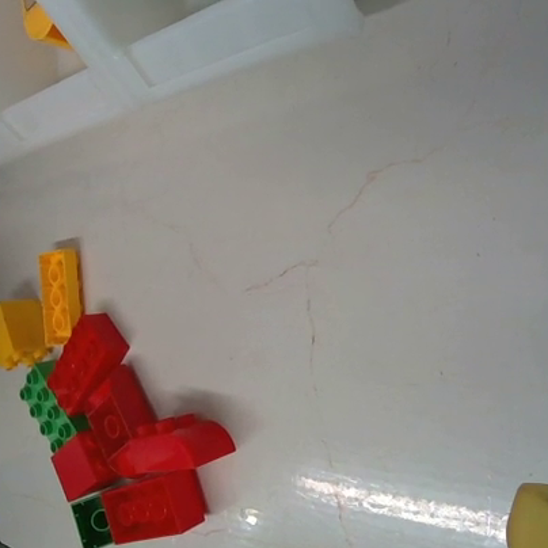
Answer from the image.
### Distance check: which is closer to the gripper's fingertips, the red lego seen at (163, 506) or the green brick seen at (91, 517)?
red lego

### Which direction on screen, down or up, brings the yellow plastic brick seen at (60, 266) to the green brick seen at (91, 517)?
down

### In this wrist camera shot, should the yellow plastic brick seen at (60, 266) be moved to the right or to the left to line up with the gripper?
right

